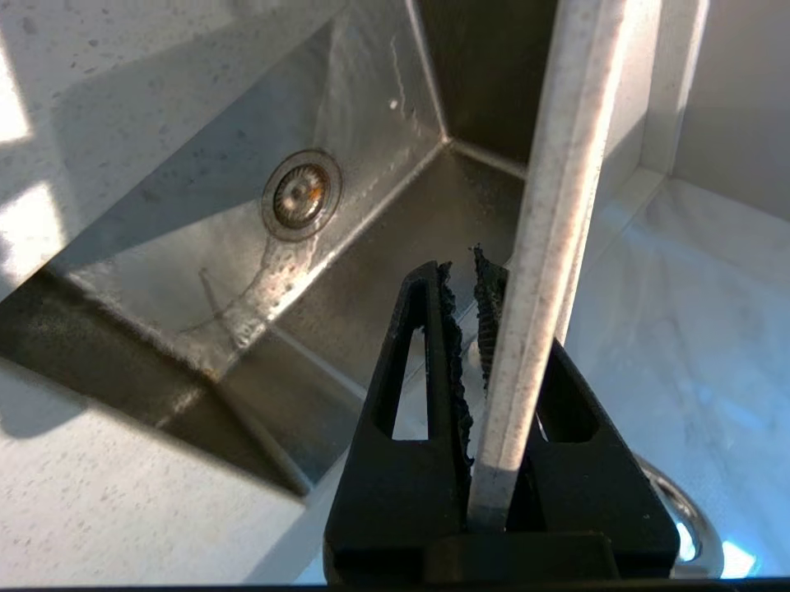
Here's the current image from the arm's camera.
| the drain near 303,187 span across | 11.6 centimeters |
| depth of the drain near 303,187 | 63.3 centimeters |
